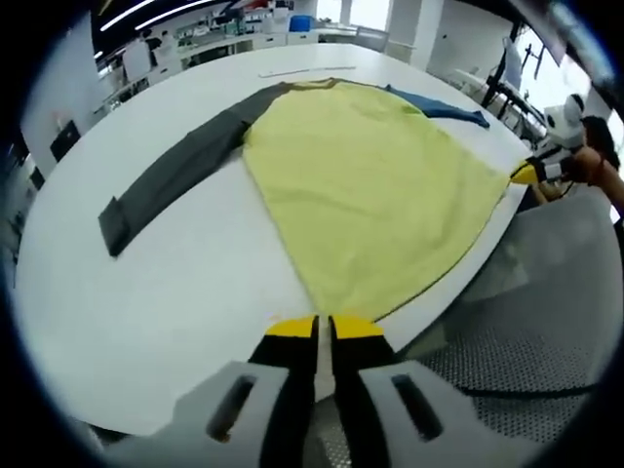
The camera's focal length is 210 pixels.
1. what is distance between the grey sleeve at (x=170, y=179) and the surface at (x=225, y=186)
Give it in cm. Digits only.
9.1
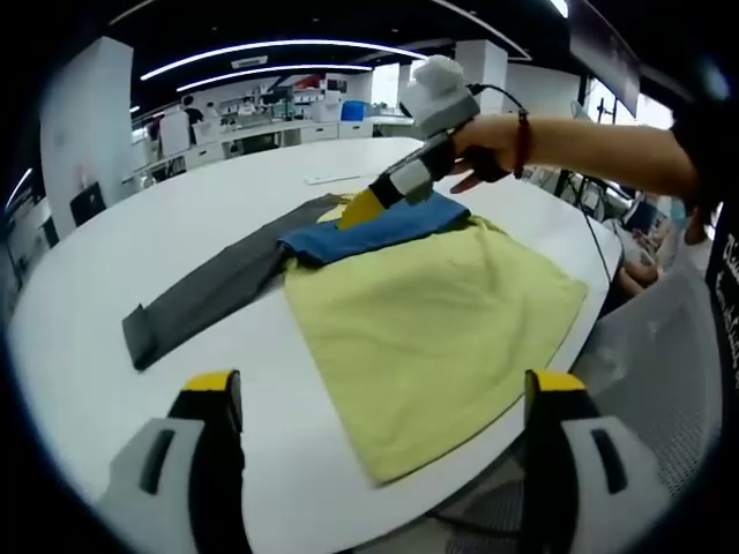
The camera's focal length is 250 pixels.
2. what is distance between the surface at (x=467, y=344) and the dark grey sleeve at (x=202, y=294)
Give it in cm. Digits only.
30.1
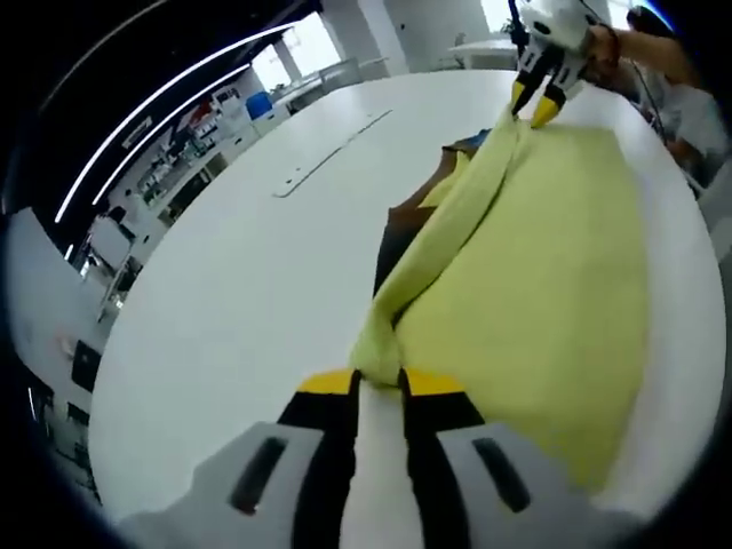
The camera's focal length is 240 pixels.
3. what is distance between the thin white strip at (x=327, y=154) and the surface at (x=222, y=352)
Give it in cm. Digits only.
32.5
